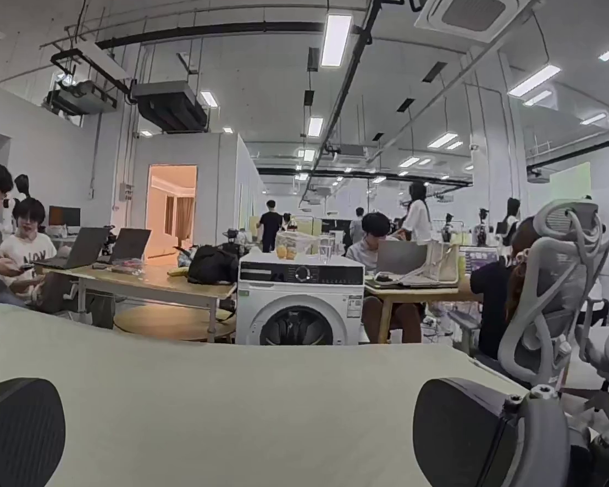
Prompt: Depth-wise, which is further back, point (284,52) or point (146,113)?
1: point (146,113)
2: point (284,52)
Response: 2

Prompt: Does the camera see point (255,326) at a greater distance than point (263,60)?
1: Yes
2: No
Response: 2

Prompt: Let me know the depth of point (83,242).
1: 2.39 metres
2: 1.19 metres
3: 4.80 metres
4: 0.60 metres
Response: 2

